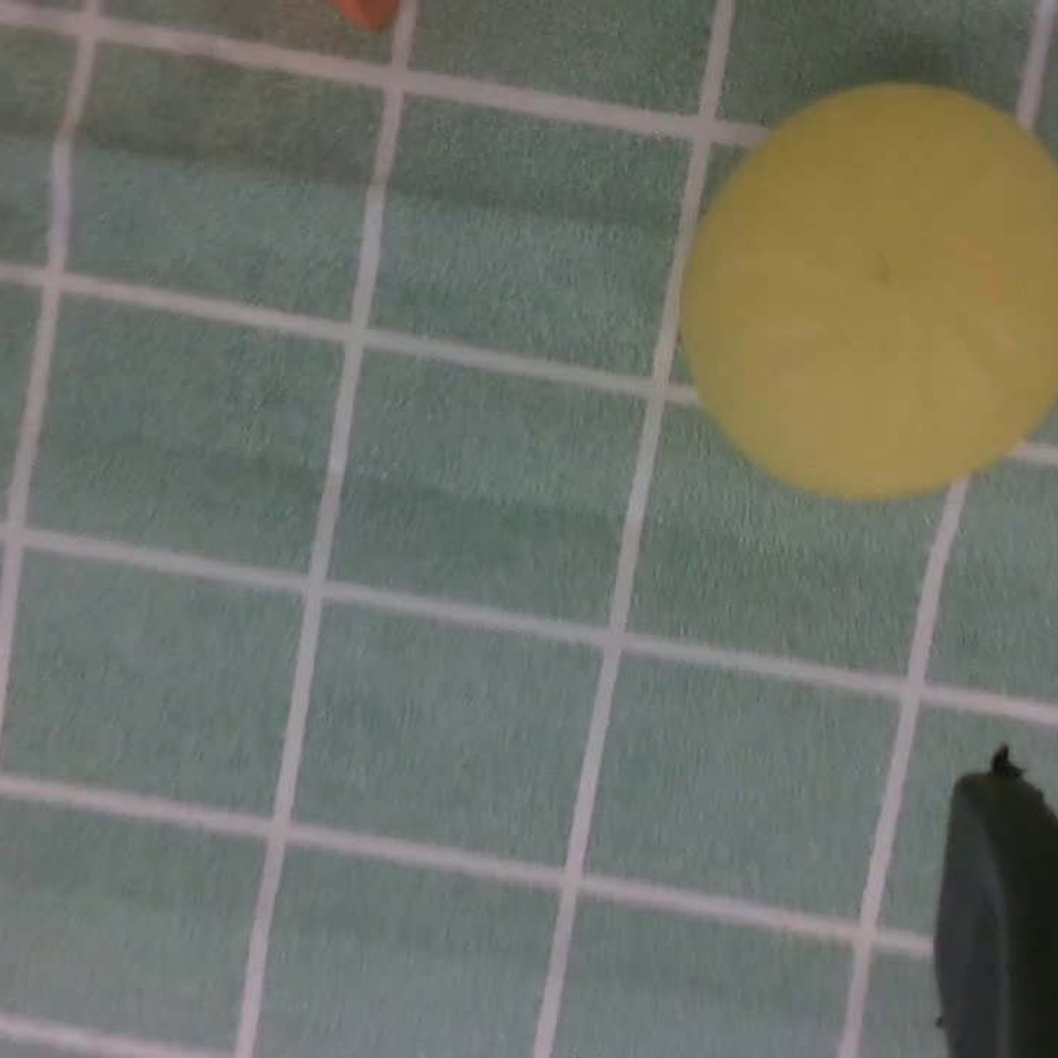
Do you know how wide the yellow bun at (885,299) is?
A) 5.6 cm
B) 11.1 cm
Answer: A) 5.6 cm
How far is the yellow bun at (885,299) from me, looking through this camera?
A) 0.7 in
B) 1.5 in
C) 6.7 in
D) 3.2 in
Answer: C) 6.7 in
